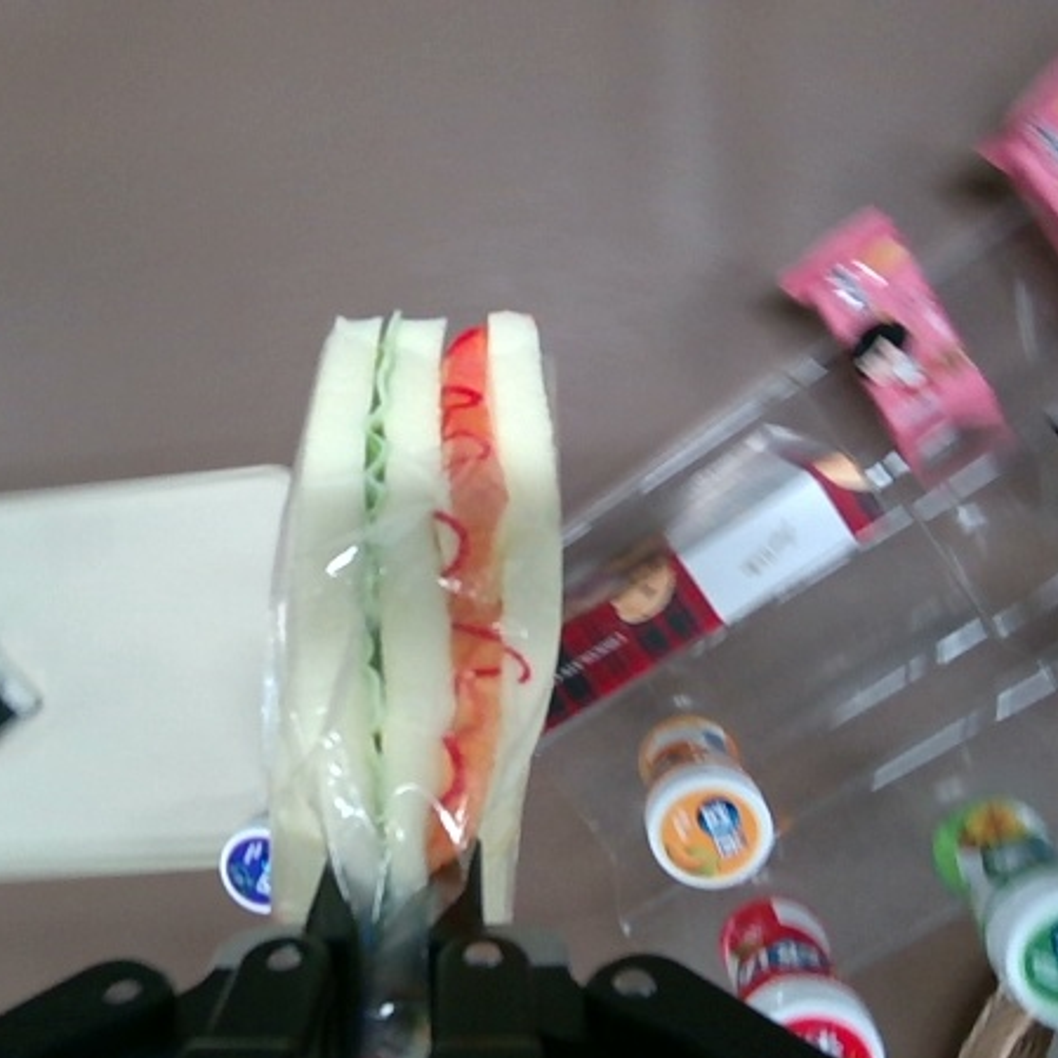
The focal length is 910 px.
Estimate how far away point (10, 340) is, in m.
0.59
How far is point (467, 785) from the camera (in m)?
0.13
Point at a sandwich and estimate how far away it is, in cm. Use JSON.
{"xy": [413, 613], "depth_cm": 13.5}
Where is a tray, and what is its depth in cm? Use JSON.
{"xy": [83, 684], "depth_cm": 62.0}
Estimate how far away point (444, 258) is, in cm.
54.2
